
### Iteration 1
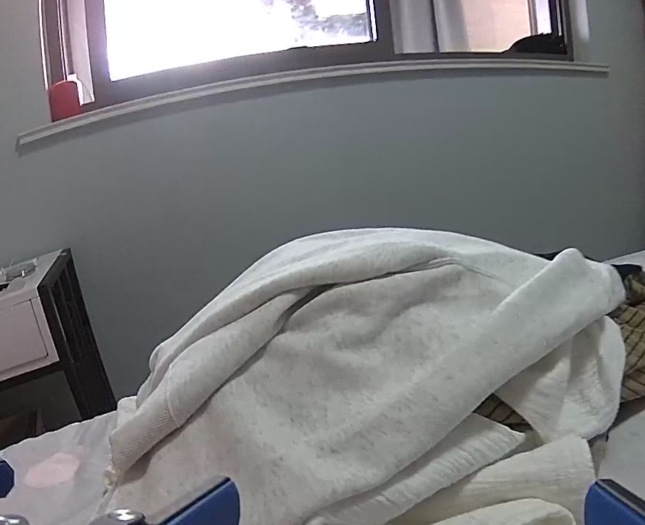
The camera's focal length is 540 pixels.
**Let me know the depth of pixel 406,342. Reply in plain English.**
Depth: 16 inches.


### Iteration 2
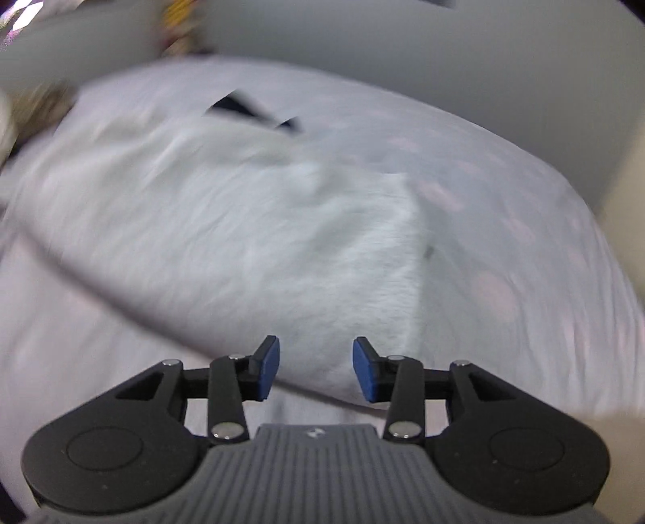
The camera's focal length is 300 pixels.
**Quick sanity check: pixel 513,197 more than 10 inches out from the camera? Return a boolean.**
True


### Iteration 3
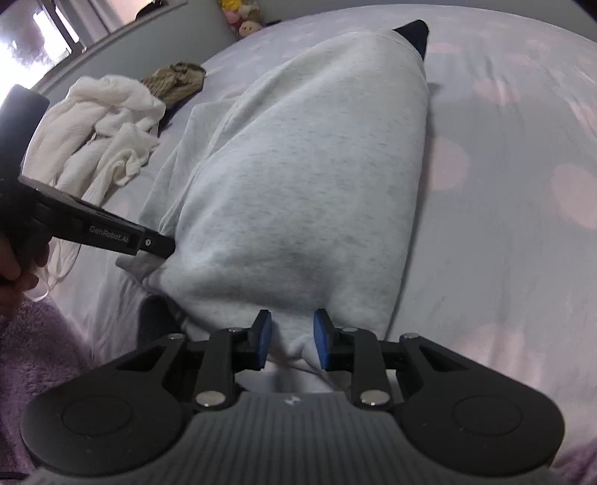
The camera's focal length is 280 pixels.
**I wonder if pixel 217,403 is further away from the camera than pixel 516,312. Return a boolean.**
False

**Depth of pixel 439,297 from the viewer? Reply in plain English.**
It's roughly 6 inches from the lens.

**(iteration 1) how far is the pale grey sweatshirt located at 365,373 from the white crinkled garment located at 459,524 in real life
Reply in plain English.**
Around 5 inches, point to point.

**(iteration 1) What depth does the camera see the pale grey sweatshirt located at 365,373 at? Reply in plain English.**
15 inches or so.

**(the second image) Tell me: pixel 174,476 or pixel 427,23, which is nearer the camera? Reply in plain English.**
Pixel 174,476 is in front.

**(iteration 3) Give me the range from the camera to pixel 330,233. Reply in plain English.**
Looks like 6 inches.

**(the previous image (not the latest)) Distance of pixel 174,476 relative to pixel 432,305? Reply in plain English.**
11 inches or so.

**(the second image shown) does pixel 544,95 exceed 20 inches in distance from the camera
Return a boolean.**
True

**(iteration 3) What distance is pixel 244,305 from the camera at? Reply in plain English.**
It's roughly 6 inches from the lens.

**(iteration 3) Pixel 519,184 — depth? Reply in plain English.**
Approximately 6 inches.

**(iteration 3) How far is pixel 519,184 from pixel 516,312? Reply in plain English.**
I get 4 inches.

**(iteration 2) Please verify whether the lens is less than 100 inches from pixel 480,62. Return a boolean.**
True

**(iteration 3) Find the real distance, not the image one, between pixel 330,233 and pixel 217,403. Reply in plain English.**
I'd say 4 inches.

